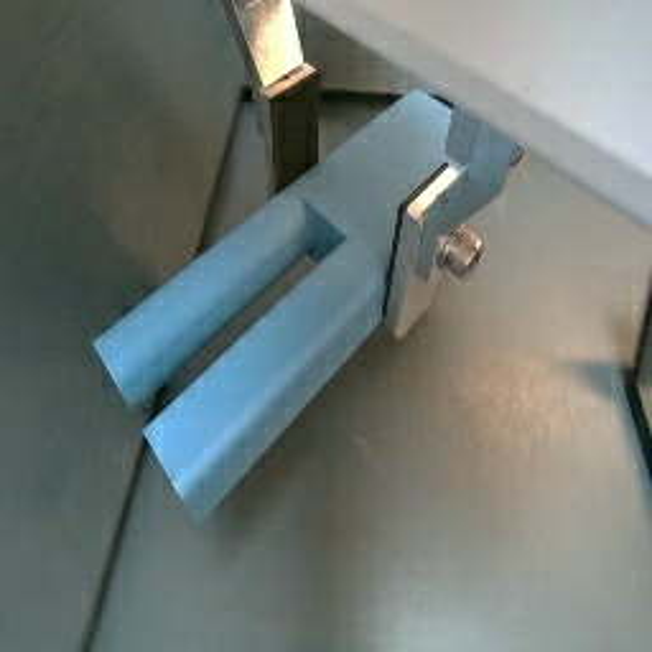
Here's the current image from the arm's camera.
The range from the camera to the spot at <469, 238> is 0.117m.
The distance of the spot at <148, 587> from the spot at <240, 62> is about 0.241m.
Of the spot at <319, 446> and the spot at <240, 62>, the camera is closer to the spot at <319, 446>.
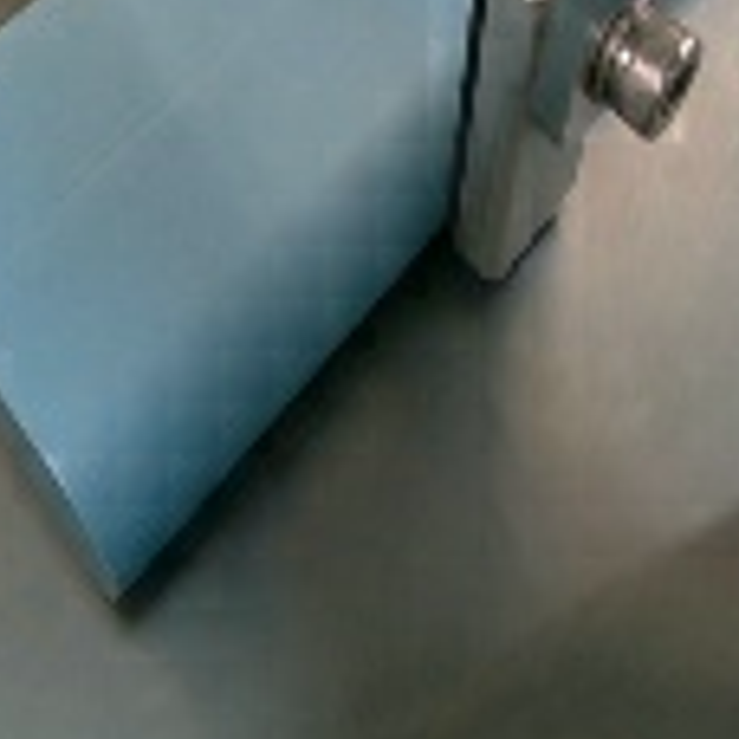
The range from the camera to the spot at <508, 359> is 0.136m.
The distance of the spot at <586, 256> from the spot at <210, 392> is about 0.056m.
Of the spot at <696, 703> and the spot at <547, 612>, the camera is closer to the spot at <696, 703>.
